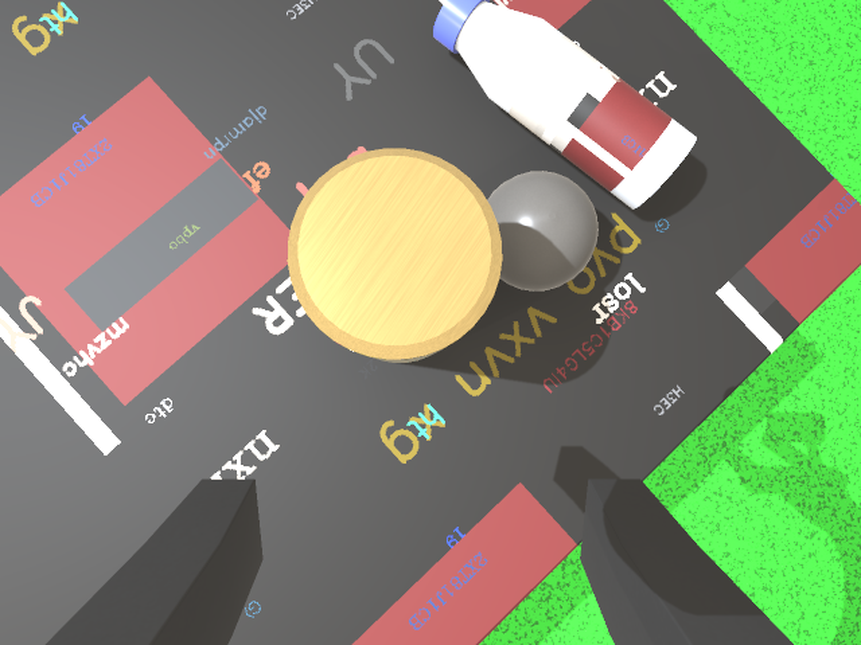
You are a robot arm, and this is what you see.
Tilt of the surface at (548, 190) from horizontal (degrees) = 27 deg
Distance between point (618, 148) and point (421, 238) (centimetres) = 14.1 cm
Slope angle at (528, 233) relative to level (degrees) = 25 deg
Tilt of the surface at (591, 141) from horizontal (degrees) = 53 deg
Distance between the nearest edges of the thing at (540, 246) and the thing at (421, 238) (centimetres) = 1.1 cm
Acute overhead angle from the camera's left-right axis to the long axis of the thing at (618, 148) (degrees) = 38 deg
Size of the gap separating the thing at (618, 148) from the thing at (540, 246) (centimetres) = 1.6 cm
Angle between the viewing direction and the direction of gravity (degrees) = 5 deg
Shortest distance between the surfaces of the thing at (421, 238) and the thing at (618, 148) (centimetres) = 7.5 cm
